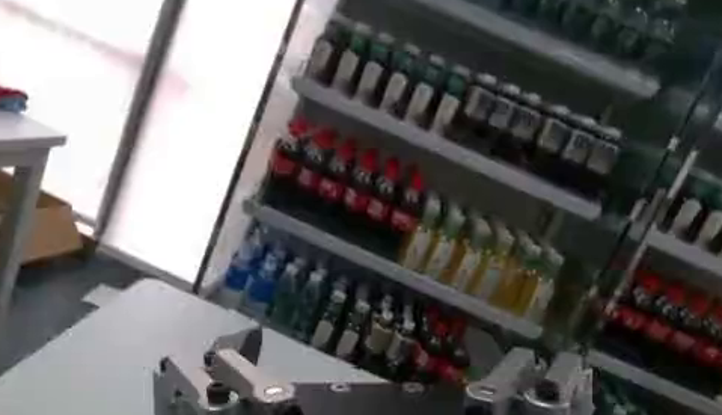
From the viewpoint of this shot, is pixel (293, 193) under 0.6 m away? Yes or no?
No.
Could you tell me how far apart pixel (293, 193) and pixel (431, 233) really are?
0.40 m.
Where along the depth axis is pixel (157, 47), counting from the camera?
1.92 m.
